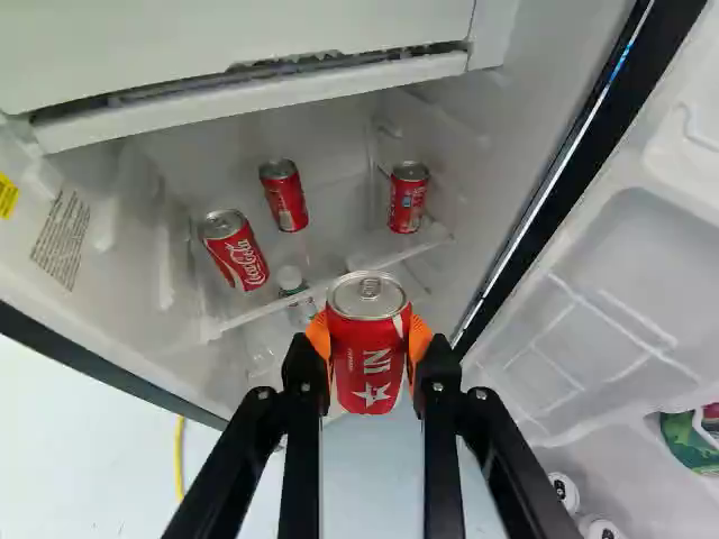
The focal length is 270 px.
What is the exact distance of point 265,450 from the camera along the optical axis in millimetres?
119

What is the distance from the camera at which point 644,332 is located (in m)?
0.219

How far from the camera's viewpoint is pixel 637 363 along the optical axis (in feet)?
0.762

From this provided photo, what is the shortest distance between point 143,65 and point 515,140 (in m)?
0.320

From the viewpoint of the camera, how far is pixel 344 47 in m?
0.196

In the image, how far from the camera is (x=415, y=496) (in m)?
0.554

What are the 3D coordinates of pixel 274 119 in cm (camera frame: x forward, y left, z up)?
(44.6, 16.0, 27.2)

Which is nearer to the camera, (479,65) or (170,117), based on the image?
(170,117)

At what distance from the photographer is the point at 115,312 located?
0.194 meters

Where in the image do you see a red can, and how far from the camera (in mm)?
(369, 368), 172 mm

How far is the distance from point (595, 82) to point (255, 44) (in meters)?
0.262

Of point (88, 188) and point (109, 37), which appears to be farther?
point (88, 188)

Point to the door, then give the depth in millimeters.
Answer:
(601, 309), 241 millimeters

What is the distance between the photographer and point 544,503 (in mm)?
82

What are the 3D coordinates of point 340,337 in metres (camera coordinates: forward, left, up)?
(0.162, 0.018, -0.034)

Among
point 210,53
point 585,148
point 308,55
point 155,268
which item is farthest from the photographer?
point 155,268

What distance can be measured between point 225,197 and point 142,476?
0.614 m

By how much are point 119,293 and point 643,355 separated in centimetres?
43.6

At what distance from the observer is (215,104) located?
0.184 meters
